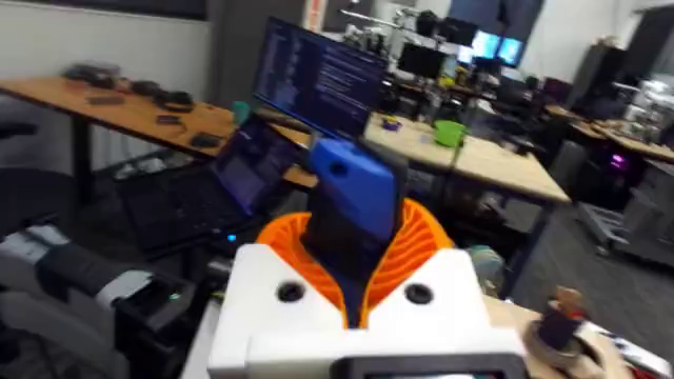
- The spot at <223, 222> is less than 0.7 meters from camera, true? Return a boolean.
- false
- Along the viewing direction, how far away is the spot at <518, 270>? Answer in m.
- 2.010 meters
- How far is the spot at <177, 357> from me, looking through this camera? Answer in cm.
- 35.5 centimeters
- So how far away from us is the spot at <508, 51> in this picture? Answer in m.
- 5.725 meters
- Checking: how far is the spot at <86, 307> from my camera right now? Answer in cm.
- 39.5 centimeters
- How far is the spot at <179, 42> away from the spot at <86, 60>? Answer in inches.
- 32.6 inches
